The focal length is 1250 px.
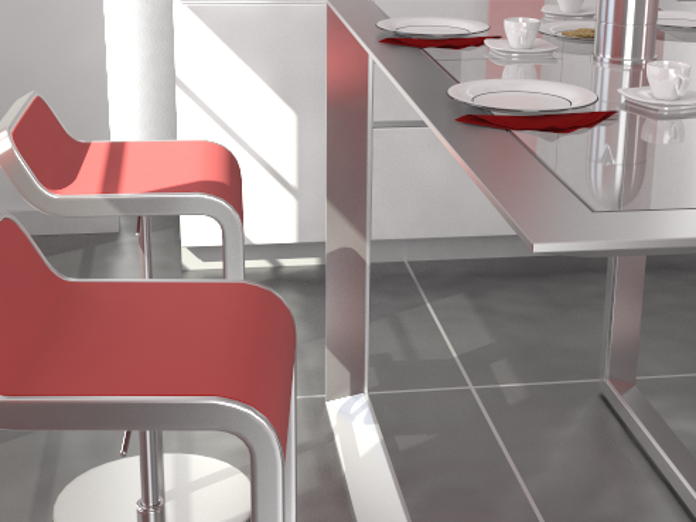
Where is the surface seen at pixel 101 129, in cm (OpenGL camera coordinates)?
(-83, 45, -426)

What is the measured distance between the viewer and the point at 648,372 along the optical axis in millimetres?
3305

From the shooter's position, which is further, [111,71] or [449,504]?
[111,71]

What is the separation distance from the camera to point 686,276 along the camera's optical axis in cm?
400

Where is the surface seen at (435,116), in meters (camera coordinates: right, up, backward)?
(0.12, 0.20, -1.70)

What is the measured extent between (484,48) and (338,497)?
1.05m

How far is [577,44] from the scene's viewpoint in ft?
7.40

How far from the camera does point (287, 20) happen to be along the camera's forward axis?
12.3ft

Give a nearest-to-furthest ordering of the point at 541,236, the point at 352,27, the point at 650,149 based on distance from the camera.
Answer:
the point at 541,236 → the point at 650,149 → the point at 352,27

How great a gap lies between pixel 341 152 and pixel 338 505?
79 centimetres

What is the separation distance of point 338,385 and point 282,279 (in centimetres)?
92

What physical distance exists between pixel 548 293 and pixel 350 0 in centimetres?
142

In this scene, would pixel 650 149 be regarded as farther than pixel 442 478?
No

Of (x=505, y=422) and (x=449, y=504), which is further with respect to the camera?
(x=505, y=422)

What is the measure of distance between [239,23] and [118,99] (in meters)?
0.87

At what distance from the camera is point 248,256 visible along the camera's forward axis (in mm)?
4038

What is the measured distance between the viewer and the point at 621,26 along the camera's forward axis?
2.06 m

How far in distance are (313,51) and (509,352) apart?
3.63 ft

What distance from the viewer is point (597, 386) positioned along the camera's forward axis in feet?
10.6

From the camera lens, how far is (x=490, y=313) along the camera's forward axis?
145 inches

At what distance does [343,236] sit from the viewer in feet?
9.68

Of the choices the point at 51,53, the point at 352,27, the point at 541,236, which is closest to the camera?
the point at 541,236

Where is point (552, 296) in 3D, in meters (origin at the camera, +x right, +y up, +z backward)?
(0.63, -0.11, -3.82)
